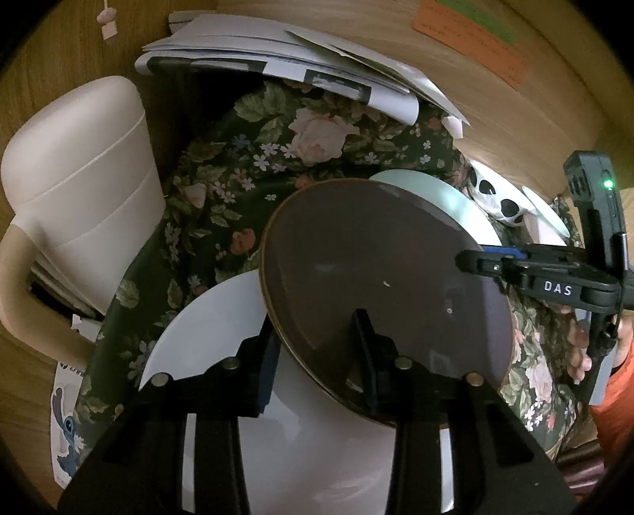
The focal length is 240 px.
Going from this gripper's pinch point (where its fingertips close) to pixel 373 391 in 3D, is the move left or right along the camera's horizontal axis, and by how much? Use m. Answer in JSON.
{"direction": "right", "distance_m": 0.019}

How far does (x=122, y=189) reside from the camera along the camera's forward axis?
0.073 metres

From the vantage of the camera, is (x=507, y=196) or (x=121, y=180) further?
(x=507, y=196)

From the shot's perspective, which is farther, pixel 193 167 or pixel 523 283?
pixel 193 167

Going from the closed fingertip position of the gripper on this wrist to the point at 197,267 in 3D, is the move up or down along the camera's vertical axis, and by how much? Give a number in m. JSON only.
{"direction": "up", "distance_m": 0.026}

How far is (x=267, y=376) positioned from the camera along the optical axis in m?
0.085

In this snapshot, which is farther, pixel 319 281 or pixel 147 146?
pixel 319 281

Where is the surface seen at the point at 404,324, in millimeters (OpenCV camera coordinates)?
(58, 45, 148)

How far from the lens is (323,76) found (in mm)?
126

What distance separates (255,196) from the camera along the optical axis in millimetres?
215

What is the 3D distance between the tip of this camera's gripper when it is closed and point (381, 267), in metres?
0.071

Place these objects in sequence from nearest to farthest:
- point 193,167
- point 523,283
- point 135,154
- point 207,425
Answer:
point 207,425 < point 135,154 < point 523,283 < point 193,167

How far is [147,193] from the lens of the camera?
92mm

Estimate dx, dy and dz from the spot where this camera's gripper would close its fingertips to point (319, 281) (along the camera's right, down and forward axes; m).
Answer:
(0.002, -0.019, 0.019)

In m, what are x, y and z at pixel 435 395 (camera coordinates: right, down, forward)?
(0.037, 0.044, 0.060)

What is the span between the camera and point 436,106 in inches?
7.78

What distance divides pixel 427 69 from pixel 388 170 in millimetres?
186

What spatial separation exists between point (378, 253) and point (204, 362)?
0.142m

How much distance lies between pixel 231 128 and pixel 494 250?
25.4 cm

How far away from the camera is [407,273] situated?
17.9 cm

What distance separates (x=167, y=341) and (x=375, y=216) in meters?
0.178

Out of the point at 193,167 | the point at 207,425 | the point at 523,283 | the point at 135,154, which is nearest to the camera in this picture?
the point at 207,425

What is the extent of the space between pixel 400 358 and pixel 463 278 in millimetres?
140

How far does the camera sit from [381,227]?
197 millimetres

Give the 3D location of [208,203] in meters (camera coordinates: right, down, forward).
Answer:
(-0.091, -0.044, 0.186)

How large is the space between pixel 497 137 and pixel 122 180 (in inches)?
19.74

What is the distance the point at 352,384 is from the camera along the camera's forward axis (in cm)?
9.8
